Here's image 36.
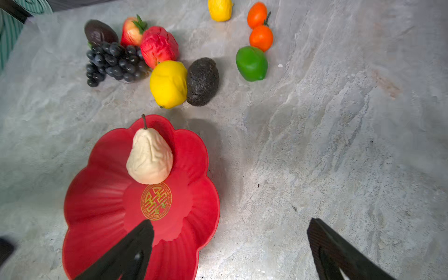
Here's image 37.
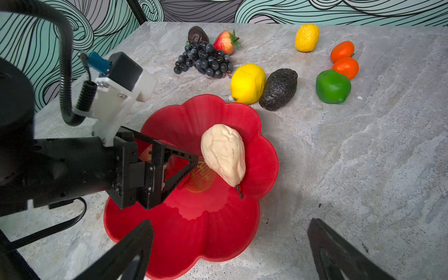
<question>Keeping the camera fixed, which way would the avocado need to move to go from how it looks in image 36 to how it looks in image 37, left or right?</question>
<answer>right</answer>
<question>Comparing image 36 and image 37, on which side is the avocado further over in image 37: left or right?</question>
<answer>right</answer>
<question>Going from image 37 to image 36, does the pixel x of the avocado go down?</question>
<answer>yes</answer>
